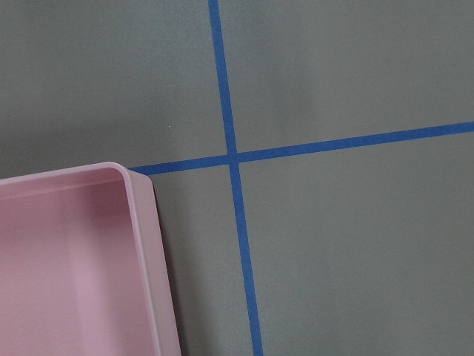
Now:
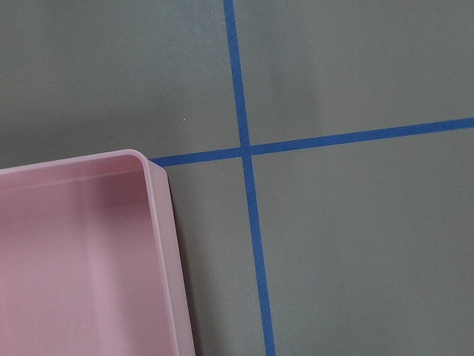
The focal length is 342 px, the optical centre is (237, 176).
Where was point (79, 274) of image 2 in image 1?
[63, 285]
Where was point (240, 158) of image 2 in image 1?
[227, 165]
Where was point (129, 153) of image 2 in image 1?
[109, 166]
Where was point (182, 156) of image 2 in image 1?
[168, 164]
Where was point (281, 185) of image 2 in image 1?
[269, 193]
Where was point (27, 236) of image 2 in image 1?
[9, 247]
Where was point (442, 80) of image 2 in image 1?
[431, 85]
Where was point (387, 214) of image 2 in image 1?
[376, 222]
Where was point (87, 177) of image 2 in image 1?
[70, 186]
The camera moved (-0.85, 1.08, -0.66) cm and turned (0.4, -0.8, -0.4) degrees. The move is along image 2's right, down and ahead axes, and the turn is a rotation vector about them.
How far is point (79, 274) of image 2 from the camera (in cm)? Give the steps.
In image 1: (63, 285)
Lens distortion: small
With the camera's turn undone = (63, 285) rotated by (-0.4, 0.8, 0.4) degrees = (68, 286)
Disparity in y = 286 - 274 = 12 px
Pixels from centre = 286 - 176 = 110 px
Depth = (focal length * move down - pixels from centre * move ahead) / disparity = (342 * 1.08 - 110 * (-0.66)) / 12 = (369.36 - (-72.6)) / 12 = 441.96 / 12 = 36.8 cm
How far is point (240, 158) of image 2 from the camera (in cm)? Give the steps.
In image 1: (227, 165)
Lens distortion: small
With the camera's turn undone = (227, 165) rotated by (-0.4, 0.8, 0.4) degrees = (232, 167)
Disparity in y = 167 - 158 = 9 px, too small to triangulate
Estimated depth ~ 36.3 cm
